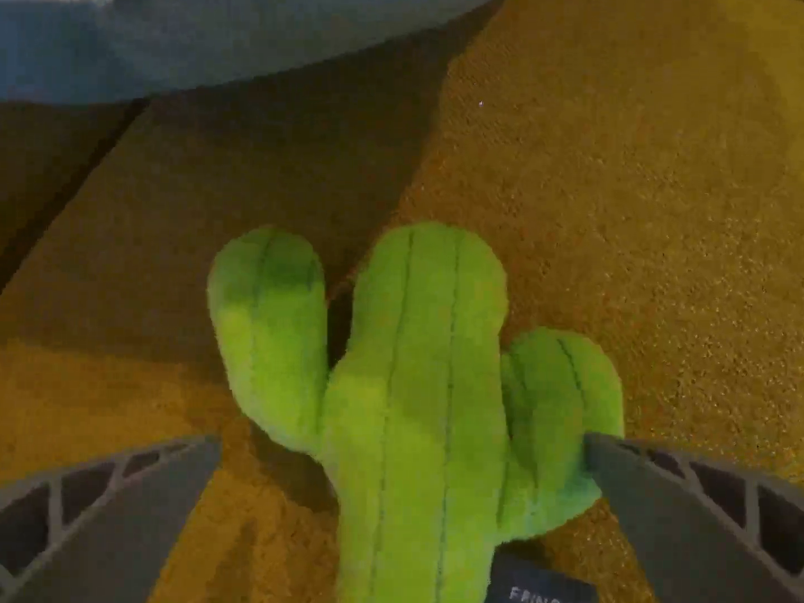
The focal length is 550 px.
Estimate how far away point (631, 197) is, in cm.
17.7
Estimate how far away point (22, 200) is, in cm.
23.4
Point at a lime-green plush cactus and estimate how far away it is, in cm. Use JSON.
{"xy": [443, 437], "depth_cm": 10.9}
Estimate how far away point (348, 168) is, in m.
0.188
